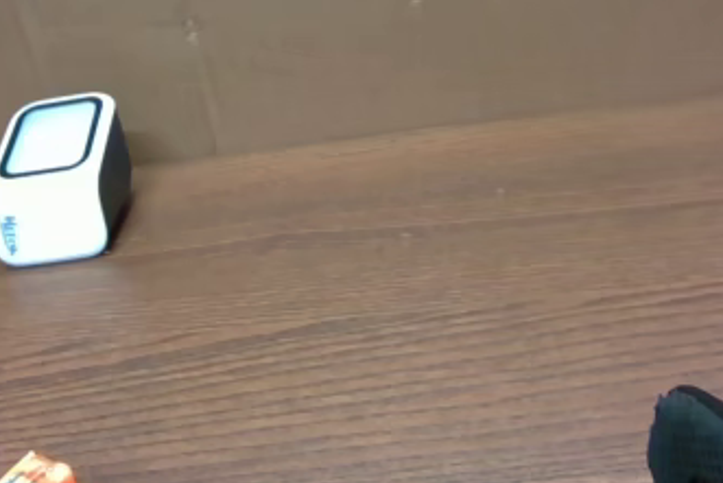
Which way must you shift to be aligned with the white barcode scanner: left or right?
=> left
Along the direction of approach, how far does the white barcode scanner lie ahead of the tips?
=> 14.8 inches
